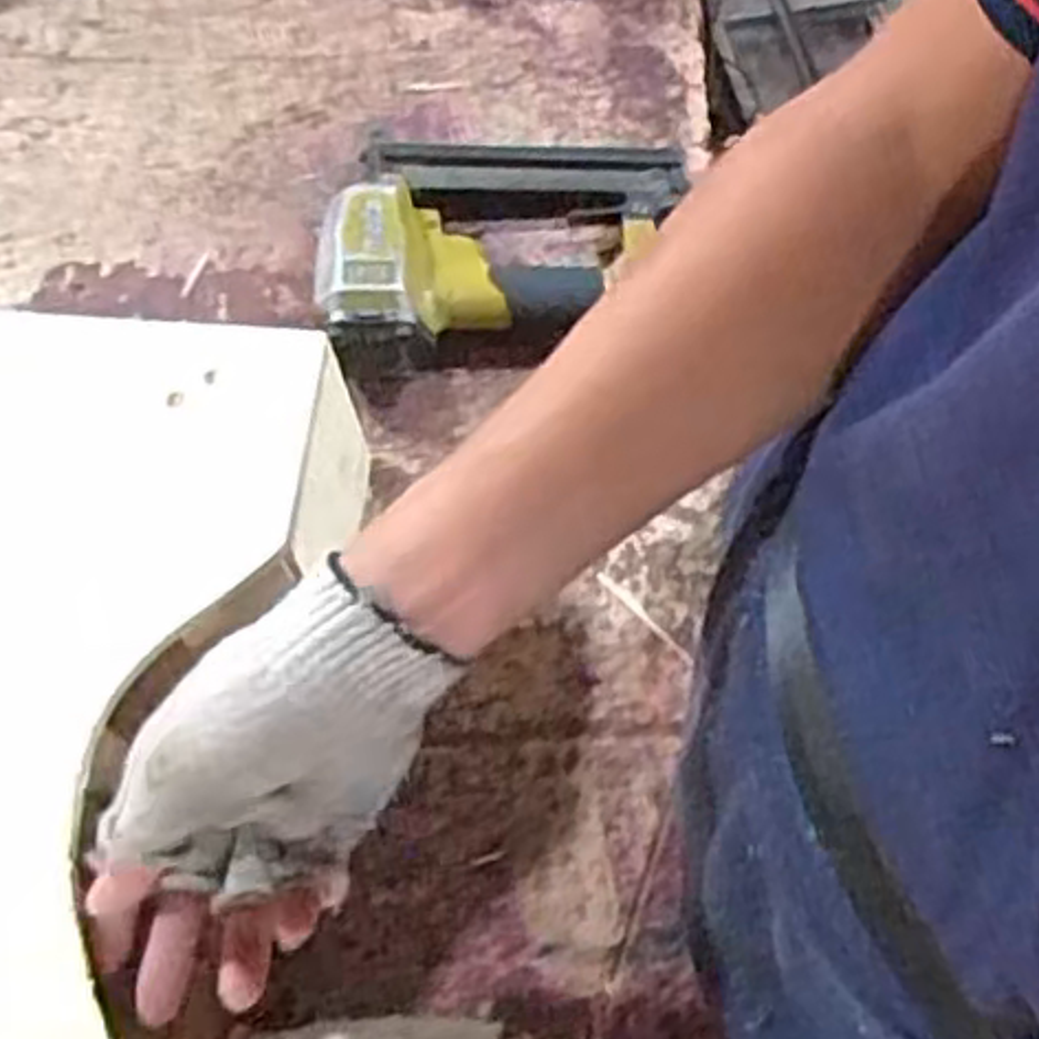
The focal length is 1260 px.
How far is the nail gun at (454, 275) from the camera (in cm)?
70.6
